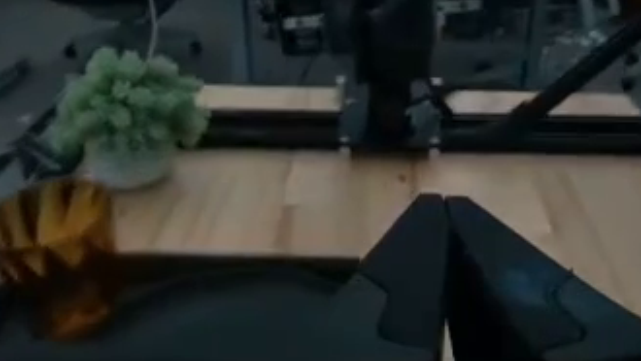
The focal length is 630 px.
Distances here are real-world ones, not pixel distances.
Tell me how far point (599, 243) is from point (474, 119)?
254mm

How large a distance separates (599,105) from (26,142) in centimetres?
73.3

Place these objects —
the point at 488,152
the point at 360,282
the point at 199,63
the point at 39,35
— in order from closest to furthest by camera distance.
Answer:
1. the point at 360,282
2. the point at 488,152
3. the point at 199,63
4. the point at 39,35

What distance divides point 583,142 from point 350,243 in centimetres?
34.4

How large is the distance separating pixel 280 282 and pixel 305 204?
132 mm

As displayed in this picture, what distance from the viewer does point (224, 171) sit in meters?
0.750

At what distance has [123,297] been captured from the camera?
1.885 ft

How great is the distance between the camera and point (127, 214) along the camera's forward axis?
2.242 ft

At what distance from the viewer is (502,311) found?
7.0cm

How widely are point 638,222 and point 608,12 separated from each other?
7.997 ft

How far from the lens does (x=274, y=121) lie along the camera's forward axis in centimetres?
82.6

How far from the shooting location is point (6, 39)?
379.3 cm

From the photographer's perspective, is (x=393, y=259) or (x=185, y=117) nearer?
(x=393, y=259)

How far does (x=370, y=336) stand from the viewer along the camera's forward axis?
6.2cm

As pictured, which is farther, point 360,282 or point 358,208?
point 358,208

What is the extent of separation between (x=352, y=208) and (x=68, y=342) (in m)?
0.292

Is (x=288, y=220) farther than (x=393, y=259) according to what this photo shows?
Yes

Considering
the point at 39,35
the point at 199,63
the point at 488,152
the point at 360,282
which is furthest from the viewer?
the point at 39,35

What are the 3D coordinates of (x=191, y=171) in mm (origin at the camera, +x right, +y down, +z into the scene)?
(-146, -12, 752)

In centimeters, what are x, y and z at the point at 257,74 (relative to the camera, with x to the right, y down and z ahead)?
(-27.4, -47.5, 282.9)

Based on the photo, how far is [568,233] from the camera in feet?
2.056

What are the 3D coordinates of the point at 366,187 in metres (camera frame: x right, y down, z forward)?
(0.053, 0.007, 0.711)

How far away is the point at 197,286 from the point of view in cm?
58.2
